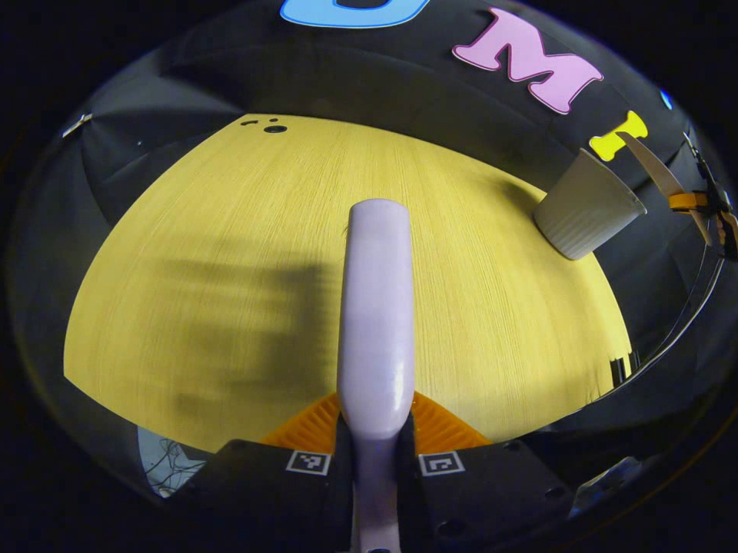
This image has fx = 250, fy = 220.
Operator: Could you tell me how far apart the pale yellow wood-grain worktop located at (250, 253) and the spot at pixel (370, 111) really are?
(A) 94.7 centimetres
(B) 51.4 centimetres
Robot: B
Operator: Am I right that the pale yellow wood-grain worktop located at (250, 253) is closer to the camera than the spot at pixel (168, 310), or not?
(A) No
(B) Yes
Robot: A
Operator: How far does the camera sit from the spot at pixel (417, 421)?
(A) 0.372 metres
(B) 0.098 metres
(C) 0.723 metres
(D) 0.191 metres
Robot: B
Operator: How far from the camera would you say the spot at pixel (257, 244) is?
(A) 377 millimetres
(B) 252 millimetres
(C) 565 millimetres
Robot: B
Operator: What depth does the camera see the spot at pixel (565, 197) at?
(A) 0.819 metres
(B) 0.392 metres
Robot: B
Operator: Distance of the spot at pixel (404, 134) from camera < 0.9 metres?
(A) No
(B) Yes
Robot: B
